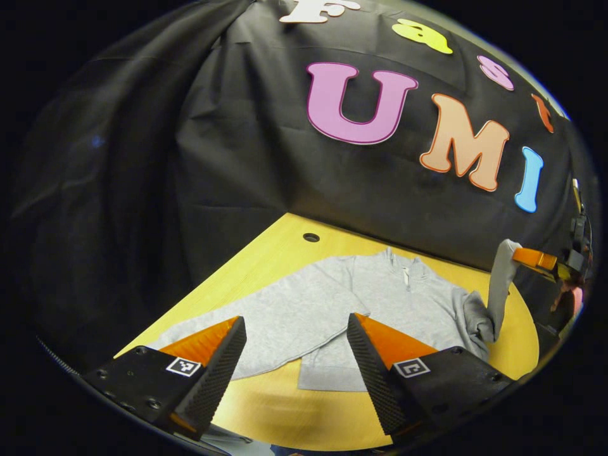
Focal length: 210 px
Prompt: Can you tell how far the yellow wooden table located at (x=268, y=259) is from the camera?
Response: Somewhere near 487 millimeters.

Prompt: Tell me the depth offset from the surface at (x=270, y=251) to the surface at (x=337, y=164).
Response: I'd say 79 millimeters.

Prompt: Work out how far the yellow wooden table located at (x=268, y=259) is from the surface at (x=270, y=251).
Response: Just about 40 millimeters.

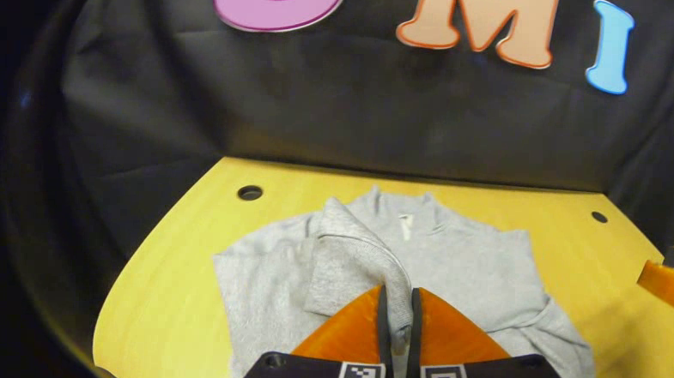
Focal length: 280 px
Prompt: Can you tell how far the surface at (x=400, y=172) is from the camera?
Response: Somewhere near 562 millimeters.

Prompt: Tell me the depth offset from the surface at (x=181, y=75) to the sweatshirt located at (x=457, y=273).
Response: I'd say -129 millimeters.

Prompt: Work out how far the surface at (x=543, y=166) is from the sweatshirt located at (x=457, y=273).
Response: Just about 376 millimeters.

